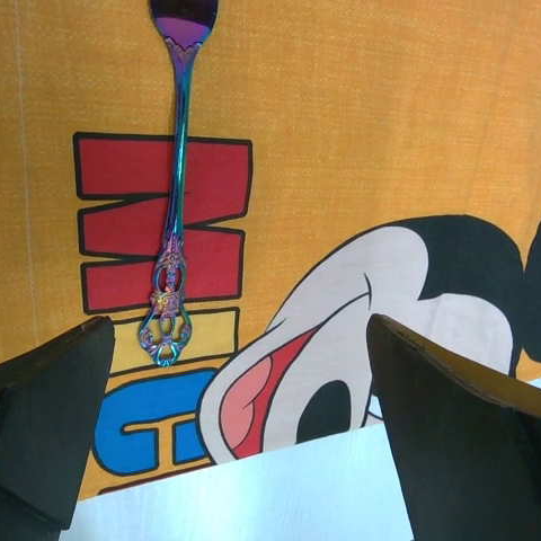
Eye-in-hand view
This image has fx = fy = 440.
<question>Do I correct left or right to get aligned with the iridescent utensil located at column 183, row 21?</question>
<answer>left</answer>
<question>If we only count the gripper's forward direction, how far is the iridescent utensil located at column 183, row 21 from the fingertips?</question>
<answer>9.4 cm</answer>
